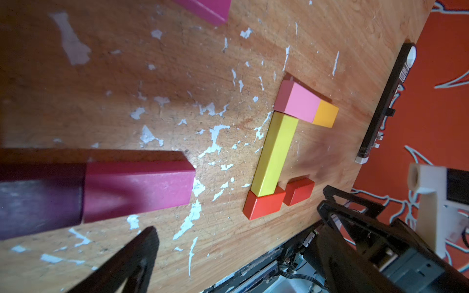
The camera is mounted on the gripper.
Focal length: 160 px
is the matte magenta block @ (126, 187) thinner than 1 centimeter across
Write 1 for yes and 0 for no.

0

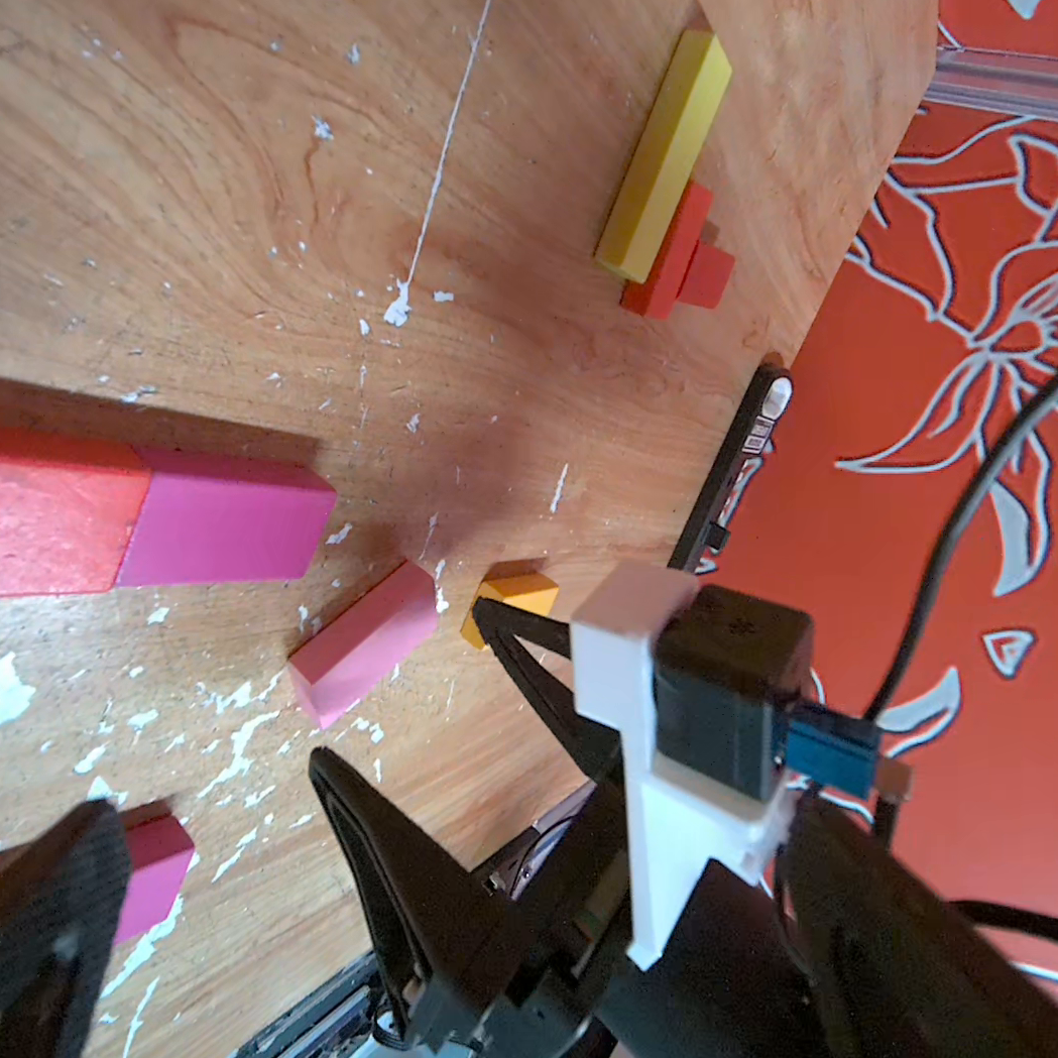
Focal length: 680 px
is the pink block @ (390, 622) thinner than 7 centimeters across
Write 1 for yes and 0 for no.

1

